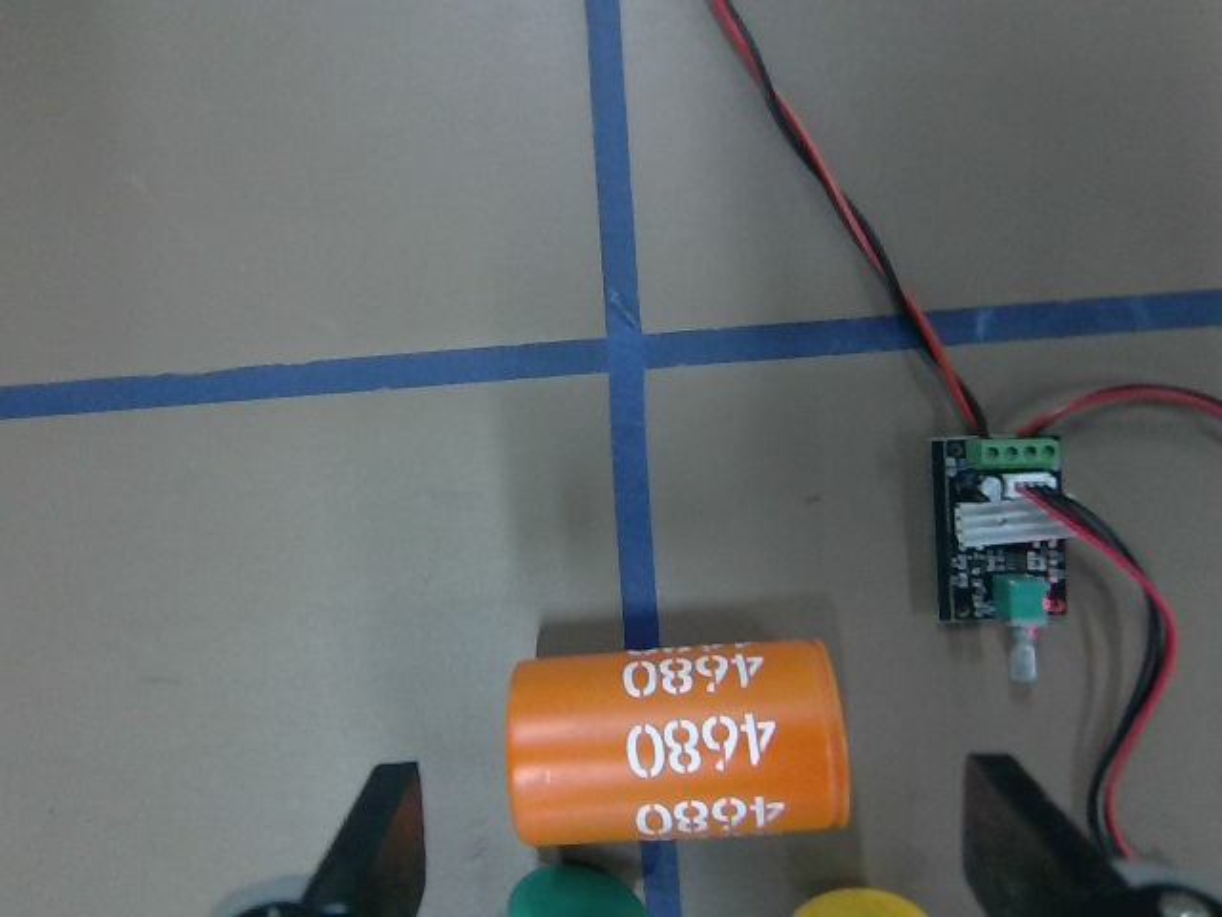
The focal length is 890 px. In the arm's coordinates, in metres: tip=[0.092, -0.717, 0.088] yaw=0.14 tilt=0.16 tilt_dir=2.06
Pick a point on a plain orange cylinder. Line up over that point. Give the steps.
Plain orange cylinder: at (715, 740)
Where the gripper would land: (682, 711)
Gap right in the picture ≈ 0.007 m
Gap up in the picture ≈ -0.006 m
Picture right, in the arm's axes = (cos(yaw), sin(yaw)) = (cos(0.14), sin(0.14)) = (0.990, 0.140)
Picture up, in the arm's axes = (-sin(yaw), cos(yaw)) = (-0.140, 0.990)
Move = gap right * picture right + gap up * picture up = 0.007 * (0.990, 0.140) + (-0.006) * (-0.140, 0.990) = (0.008, -0.005) m
Target = tip + move = (0.092, -0.717) + (0.008, -0.005) = (0.100, -0.722) m
Distance to move = sqrt(0.008^2 + (-0.005)^2) = 0.009 m
Lined up to begin with (within 0.02 m)? 0.009 < 0.02, so yes
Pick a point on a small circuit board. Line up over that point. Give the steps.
Small circuit board: at (999, 543)
Where the gripper would land: (682, 711)
Gap right in the picture ≈ 0.085 m
Gap up in the picture ≈ 0.037 m
Picture right, in the arm's axes = (cos(yaw), sin(yaw)) = (cos(0.14), sin(0.14)) = (0.990, 0.140)
Picture up, in the arm's axes = (-sin(yaw), cos(yaw)) = (-0.140, 0.990)
Move = gap right * picture right + gap up * picture up = 0.085 * (0.990, 0.140) + 0.037 * (-0.140, 0.990) = (0.079, 0.049) m
Target = tip + move = (0.092, -0.717) + (0.079, 0.049) = (0.171, -0.668) m
Distance to move = sqrt(0.079^2 + 0.049^2) = 0.093 m
Lined up to begin with (within 0.02 m)? 0.093 >= 0.02, so no
